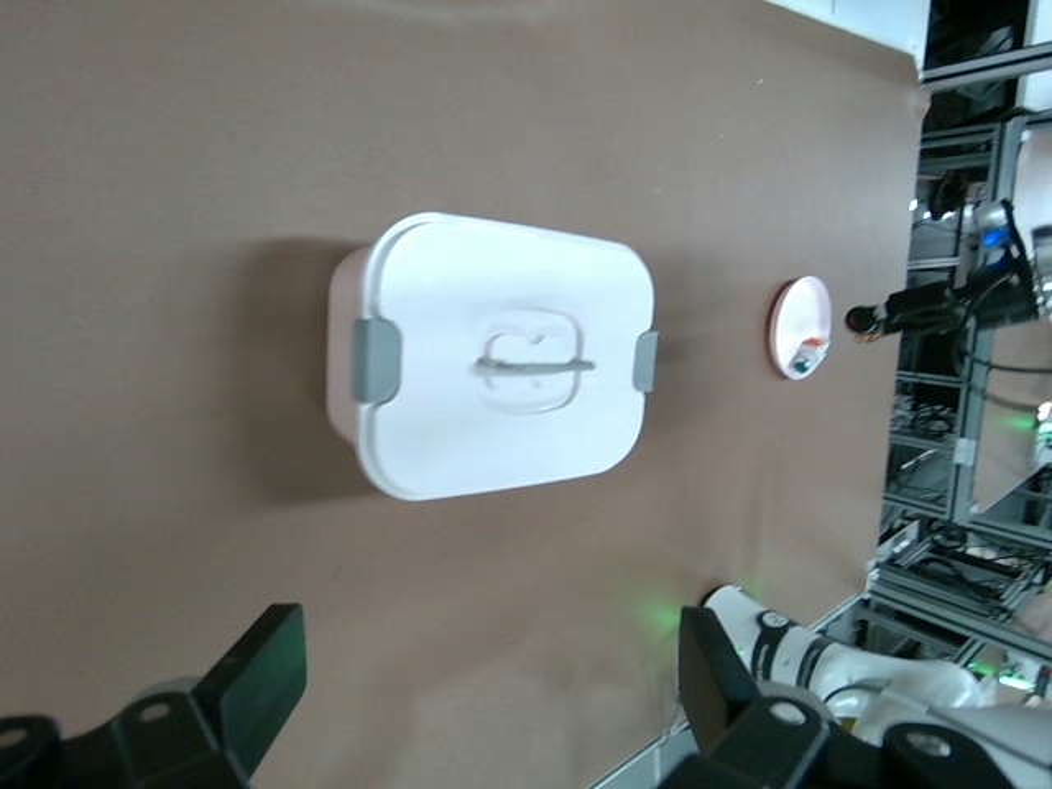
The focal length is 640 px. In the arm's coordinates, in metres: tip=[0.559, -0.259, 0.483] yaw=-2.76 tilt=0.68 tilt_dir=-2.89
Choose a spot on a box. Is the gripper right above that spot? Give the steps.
Box: at (502, 354)
Spot straight below the gripper: (163, 404)
Error right in the picture ≈ 0.243 m
Error up in the picture ≈ 0.035 m
Picture right, in the arm's axes = (cos(yaw), sin(yaw)) = (cos(-2.76), sin(-2.76)) = (-0.928, -0.372)
Picture up, in the arm's axes = (-sin(yaw), cos(yaw)) = (0.372, -0.928)
Move = error right · picture right + error up · picture up = 0.243 · (-0.928, -0.372) + 0.035 · (0.372, -0.928) = (-0.212, -0.123) m
Target = tip + move = (0.559, -0.259) + (-0.212, -0.123) = (0.347, -0.382) m
Length of the move = √((-0.212)² + (-0.123)²) = 0.245 m
Lined up (within 0.02 m)? 0.245 ≥ 0.02, so no
